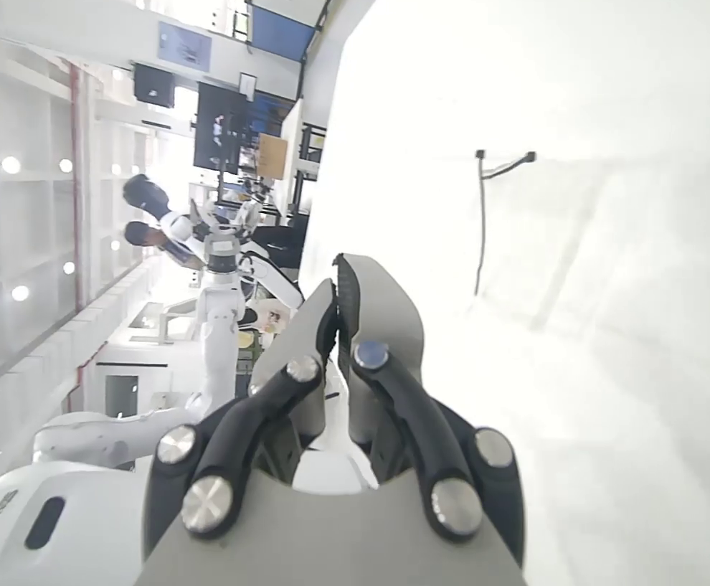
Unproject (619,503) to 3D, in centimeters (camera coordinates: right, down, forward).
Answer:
(11.5, 9.1, 14.7)

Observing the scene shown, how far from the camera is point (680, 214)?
137mm

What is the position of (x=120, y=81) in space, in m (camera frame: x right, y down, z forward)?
(-3.373, -3.067, 4.425)

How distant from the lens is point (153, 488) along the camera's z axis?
6.5 centimetres

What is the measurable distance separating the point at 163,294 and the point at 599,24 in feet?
22.133

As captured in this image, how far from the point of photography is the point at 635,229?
0.497ft

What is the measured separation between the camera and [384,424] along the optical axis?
0.085m

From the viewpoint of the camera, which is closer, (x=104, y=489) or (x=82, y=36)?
(x=104, y=489)

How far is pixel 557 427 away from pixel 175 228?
5.871 ft

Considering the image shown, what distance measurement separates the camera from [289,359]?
3.67 inches

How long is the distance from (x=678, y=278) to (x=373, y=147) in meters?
0.405

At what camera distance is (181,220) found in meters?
1.590

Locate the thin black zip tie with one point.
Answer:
(483, 222)

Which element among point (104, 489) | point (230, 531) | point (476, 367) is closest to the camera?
point (230, 531)

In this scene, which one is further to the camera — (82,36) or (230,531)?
(82,36)

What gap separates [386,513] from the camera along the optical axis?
6.0cm

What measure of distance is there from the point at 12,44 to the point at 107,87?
1013mm

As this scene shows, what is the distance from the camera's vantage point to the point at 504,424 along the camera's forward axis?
206 millimetres
